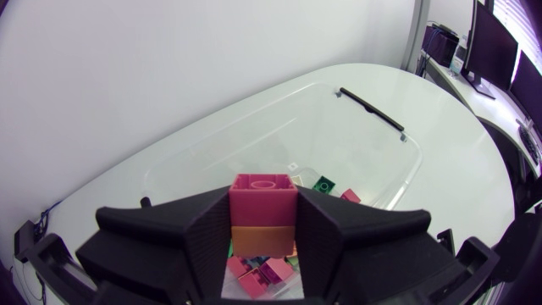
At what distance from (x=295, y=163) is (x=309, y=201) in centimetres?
26.9

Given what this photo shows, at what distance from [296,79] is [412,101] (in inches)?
16.51

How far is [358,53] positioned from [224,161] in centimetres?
84.5

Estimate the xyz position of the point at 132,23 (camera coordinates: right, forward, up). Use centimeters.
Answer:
(-26.5, 27.0, 23.3)

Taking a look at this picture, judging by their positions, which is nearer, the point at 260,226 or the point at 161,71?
the point at 260,226

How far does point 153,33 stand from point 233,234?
41.3cm

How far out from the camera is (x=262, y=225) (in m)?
0.091

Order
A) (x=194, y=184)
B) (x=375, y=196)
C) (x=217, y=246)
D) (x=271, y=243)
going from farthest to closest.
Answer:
1. (x=375, y=196)
2. (x=194, y=184)
3. (x=271, y=243)
4. (x=217, y=246)

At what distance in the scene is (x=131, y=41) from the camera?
29.3 centimetres

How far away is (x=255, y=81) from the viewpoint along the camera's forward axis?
55.8 cm

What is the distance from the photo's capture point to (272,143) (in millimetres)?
273

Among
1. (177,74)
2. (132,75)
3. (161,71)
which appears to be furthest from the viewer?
(177,74)

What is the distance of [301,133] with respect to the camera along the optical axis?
30.2cm

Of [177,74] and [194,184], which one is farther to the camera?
[177,74]

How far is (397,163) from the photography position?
20.4 cm

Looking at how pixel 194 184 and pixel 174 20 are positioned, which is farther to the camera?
pixel 174 20

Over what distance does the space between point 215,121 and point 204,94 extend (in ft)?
0.260

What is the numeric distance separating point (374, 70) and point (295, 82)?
1.181ft

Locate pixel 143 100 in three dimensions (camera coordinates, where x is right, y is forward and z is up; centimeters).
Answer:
(-28.6, 39.0, 9.1)

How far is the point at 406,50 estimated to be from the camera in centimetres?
61.5

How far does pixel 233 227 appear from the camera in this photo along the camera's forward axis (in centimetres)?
9.0

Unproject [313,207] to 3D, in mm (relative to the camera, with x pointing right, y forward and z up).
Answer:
(18, 65, -25)

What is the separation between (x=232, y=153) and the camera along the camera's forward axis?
239 millimetres
